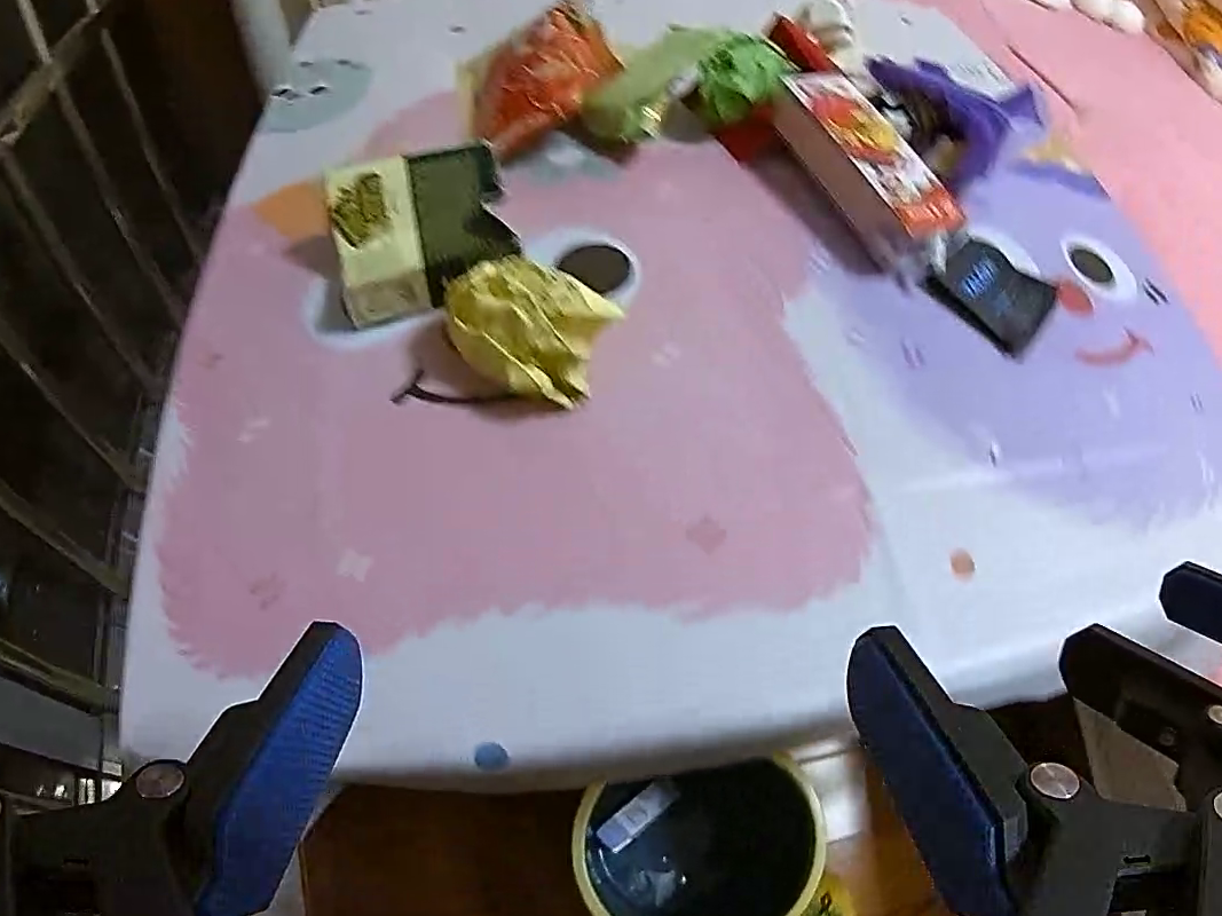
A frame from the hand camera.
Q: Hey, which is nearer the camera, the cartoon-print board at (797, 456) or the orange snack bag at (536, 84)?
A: The cartoon-print board.
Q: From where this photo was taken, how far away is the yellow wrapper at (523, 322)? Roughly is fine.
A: 295 millimeters.
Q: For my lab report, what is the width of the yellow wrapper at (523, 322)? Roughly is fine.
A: 74 millimeters.
